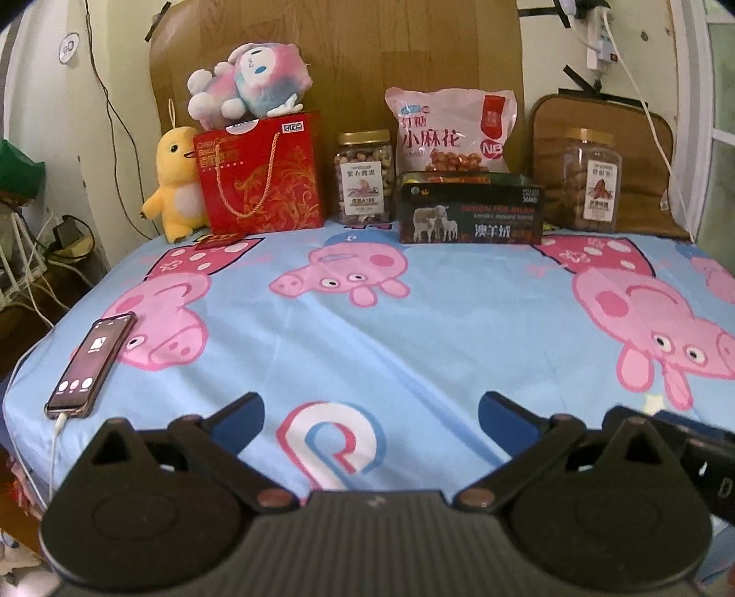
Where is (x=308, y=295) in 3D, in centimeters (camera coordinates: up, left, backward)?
(2.0, 6.8, -33.8)

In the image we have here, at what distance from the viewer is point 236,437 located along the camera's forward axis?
0.104 metres

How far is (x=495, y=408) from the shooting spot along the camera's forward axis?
0.121m

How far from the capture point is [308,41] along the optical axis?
46.4cm

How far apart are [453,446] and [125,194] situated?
0.858 metres

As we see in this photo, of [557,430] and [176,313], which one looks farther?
[176,313]

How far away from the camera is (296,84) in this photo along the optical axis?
0.435 meters

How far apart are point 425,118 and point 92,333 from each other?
578 mm

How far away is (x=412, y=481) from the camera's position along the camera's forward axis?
179 mm

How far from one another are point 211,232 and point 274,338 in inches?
16.01

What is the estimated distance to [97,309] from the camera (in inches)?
14.64

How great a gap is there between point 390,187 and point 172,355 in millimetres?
398

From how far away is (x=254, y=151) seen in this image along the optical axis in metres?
0.466

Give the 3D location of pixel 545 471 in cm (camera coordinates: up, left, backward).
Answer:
(-3.6, -3.9, -6.6)

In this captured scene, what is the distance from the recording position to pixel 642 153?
0.482 m

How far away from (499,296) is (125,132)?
33.25 inches

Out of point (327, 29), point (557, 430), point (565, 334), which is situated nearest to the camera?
point (557, 430)

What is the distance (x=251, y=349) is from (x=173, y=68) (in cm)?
65.0

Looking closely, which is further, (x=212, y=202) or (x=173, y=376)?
(x=212, y=202)

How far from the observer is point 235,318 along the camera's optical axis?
1.050 ft

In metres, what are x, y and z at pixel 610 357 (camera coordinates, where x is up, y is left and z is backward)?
(-0.035, -0.198, -0.238)

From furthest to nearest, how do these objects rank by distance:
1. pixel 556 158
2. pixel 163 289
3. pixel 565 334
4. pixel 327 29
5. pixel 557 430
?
1. pixel 556 158
2. pixel 327 29
3. pixel 163 289
4. pixel 565 334
5. pixel 557 430

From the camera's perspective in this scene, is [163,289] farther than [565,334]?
Yes
